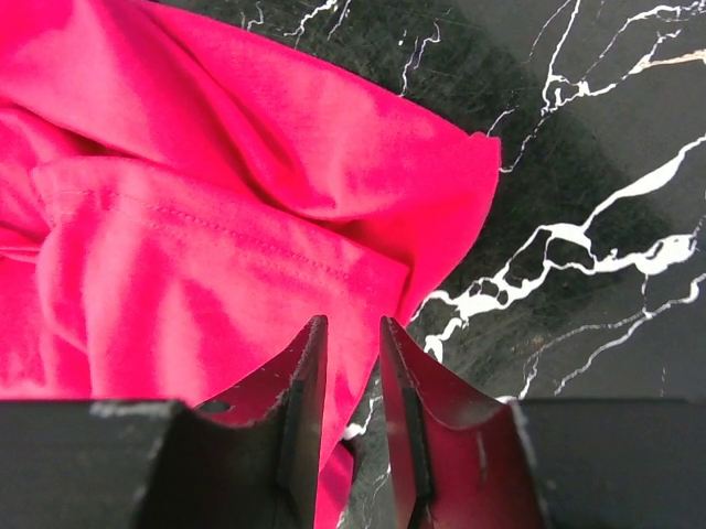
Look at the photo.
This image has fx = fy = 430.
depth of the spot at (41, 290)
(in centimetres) Its depth is about 17.0 cm.
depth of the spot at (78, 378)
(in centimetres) Its depth is about 20.3 cm.
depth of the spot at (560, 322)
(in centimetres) Its depth is about 17.5 cm.
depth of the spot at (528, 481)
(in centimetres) Its depth is about 3.3 cm.
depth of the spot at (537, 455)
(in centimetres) Its depth is about 3.2 cm.
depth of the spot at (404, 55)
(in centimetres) Its depth is about 16.3 cm.
